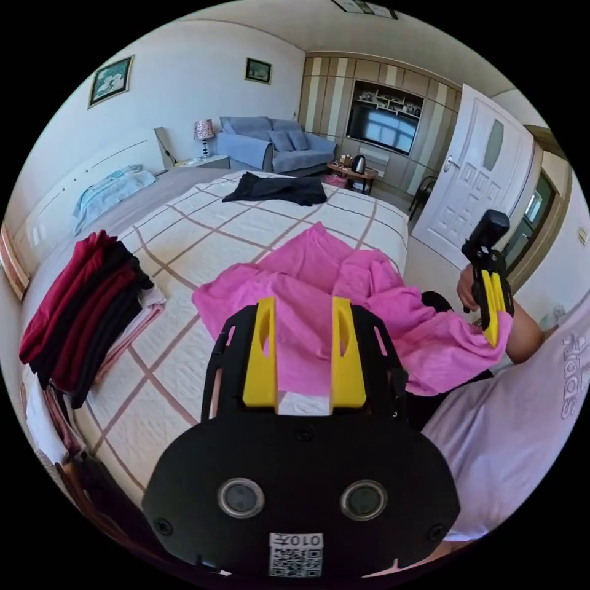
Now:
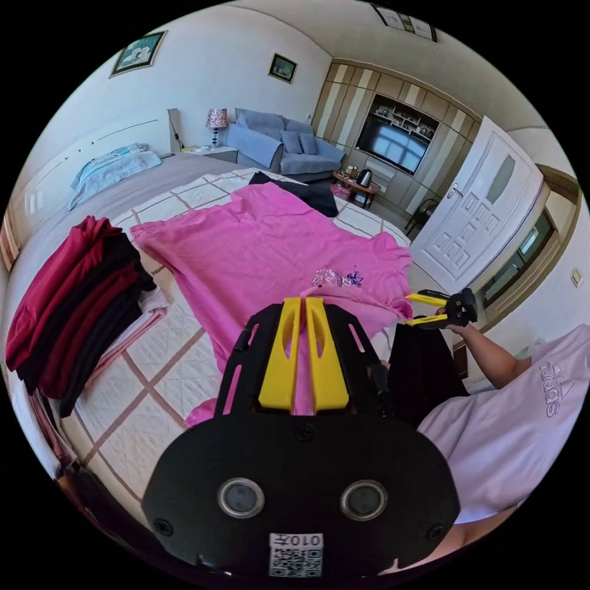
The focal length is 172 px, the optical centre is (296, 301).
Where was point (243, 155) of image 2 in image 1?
[235, 160]
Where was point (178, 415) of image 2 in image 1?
[173, 398]
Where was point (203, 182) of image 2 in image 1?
[196, 191]
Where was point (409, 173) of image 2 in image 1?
[404, 153]
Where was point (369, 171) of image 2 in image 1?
[362, 157]
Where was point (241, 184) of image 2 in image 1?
[232, 187]
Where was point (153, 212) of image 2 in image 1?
[152, 224]
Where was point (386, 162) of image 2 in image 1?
[380, 146]
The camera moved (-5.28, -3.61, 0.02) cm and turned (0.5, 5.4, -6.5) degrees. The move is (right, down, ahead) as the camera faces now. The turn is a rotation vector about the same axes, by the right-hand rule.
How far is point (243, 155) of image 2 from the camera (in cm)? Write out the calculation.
Match in image 1: (235, 160)
Lens distortion: too large to triangulate
Depth ≈ 138.5 cm
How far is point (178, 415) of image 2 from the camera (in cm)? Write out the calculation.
Match in image 1: (173, 398)
Lens distortion: too large to triangulate
Depth ≈ 17.3 cm
